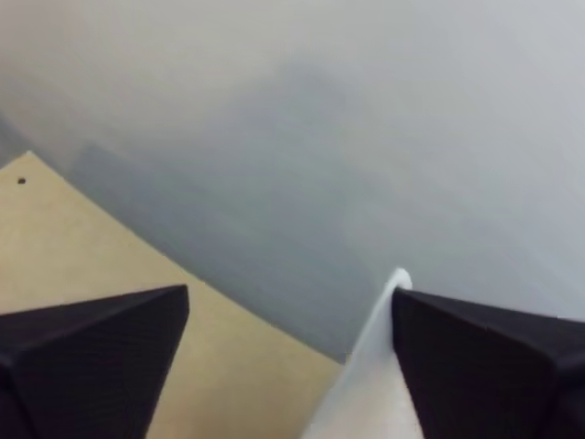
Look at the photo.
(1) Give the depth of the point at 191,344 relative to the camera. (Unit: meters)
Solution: ~0.221 meters.
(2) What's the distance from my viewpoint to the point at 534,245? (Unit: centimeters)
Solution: ~28.8 centimeters.
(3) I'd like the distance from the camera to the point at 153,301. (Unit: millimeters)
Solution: ~87 millimeters.
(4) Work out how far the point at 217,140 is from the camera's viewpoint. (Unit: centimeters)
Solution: ~34.9 centimeters.
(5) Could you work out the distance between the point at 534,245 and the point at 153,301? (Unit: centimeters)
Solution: ~32.0 centimeters.
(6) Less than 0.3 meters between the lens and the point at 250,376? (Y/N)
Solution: Y.
